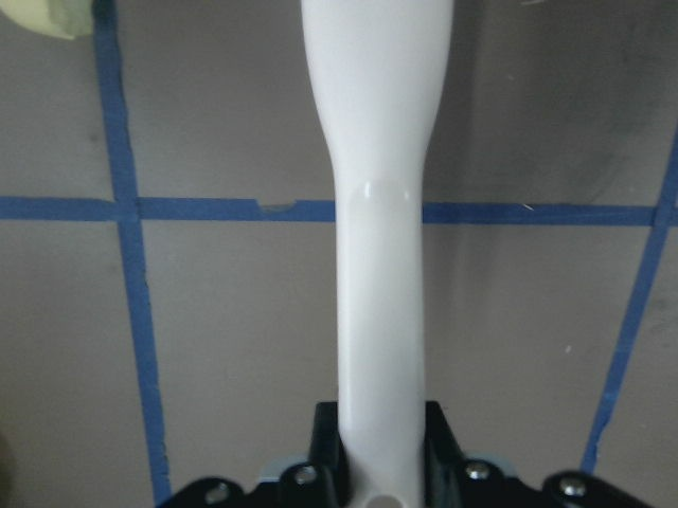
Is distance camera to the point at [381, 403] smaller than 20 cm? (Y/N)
Y
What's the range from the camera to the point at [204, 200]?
About 20.9 cm
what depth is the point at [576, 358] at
About 26.0 cm
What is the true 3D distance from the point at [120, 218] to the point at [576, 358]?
About 23.5 cm
